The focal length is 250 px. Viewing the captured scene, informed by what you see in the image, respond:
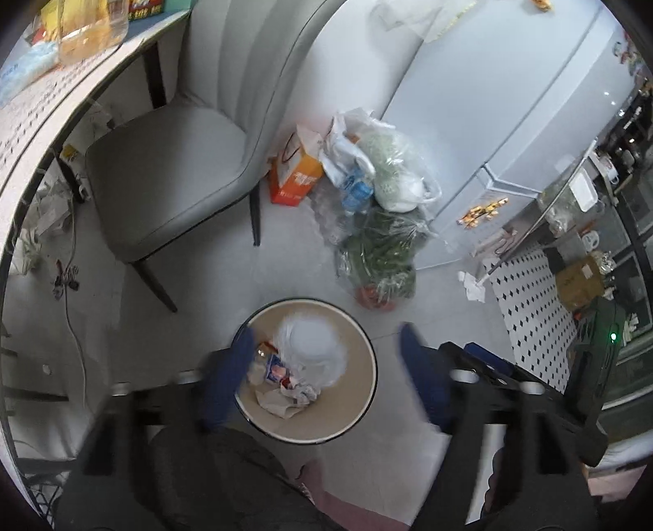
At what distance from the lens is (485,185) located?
21.94 inches

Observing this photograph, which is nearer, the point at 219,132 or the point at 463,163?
the point at 219,132

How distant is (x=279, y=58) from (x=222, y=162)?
256mm

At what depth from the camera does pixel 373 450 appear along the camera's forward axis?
70.0 cm

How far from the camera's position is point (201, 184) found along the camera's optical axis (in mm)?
435

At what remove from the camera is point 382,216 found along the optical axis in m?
0.738

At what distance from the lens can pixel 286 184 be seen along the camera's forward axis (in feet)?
2.950

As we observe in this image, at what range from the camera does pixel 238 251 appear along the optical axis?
86.8 cm

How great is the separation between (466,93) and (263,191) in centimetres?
85.3

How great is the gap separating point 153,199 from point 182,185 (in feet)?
0.211

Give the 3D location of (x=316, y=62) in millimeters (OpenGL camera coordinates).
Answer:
(-33, 673, -640)

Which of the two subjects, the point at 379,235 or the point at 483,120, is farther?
the point at 379,235

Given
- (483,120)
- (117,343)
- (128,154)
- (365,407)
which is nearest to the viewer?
(365,407)

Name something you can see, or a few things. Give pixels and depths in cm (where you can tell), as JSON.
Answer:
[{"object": "grey upholstered chair", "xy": [174, 172], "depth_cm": 42.8}, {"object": "crumpled clear plastic bottle", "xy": [313, 348]}, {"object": "desk", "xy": [34, 135]}, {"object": "round cream trash bin", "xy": [350, 414], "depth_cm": 37.6}, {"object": "white refrigerator", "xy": [511, 102], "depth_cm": 40.1}]

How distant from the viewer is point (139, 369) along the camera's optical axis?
599 millimetres

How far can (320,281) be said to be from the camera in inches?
36.35

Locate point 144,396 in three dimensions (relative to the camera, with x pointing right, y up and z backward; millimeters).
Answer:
(-61, -45, -60)

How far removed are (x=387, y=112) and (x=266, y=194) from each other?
60.3 cm
